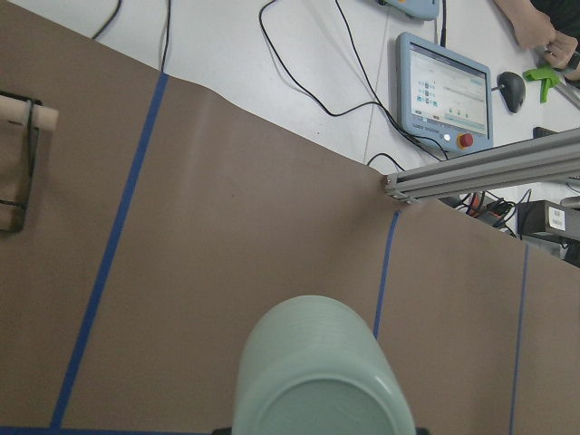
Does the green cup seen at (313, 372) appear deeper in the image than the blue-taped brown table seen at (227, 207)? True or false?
False
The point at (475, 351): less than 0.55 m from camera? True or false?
False
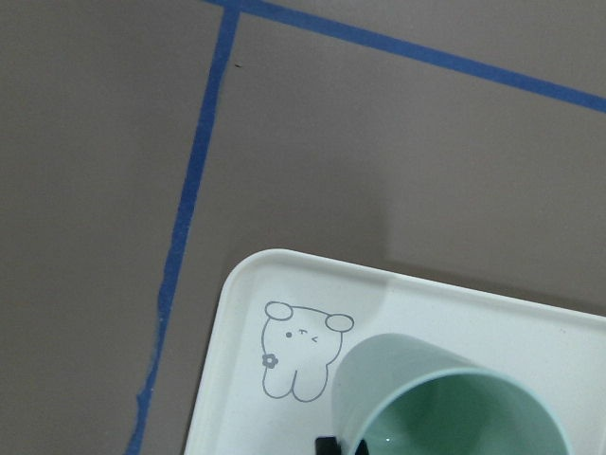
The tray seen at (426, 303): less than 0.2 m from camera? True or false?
False
